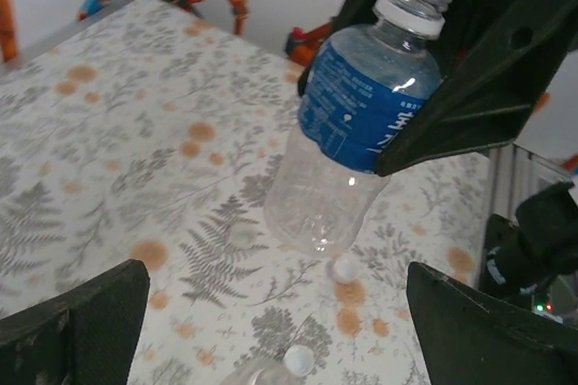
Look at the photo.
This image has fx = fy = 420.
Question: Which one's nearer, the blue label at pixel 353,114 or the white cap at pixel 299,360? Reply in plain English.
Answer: The blue label, by the look of it.

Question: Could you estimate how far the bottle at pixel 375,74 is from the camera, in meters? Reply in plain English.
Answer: I'd say 0.184 metres.

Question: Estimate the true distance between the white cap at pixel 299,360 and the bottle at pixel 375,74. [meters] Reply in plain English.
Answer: My estimate is 0.330 metres.

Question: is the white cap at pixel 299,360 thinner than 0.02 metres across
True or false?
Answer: false

